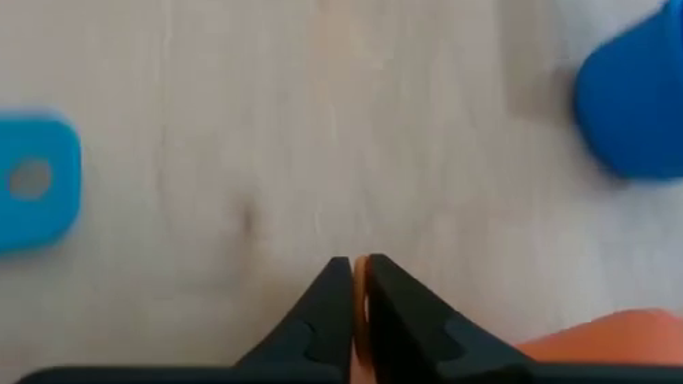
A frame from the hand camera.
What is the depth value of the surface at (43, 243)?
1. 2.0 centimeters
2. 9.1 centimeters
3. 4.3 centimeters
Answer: 2. 9.1 centimeters
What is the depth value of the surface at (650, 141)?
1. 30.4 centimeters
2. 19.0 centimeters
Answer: 2. 19.0 centimeters
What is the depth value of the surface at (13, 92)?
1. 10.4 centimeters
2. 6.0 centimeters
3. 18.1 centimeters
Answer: 1. 10.4 centimeters
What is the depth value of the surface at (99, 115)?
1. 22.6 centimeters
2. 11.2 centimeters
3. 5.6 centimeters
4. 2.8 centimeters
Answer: 2. 11.2 centimeters
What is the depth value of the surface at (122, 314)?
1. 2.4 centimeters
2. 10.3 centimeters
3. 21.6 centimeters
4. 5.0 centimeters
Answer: 2. 10.3 centimeters
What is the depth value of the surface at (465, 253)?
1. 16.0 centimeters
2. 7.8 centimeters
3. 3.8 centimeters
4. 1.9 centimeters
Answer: 1. 16.0 centimeters
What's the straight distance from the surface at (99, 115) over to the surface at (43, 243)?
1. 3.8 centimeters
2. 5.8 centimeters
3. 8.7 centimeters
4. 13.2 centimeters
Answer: 1. 3.8 centimeters
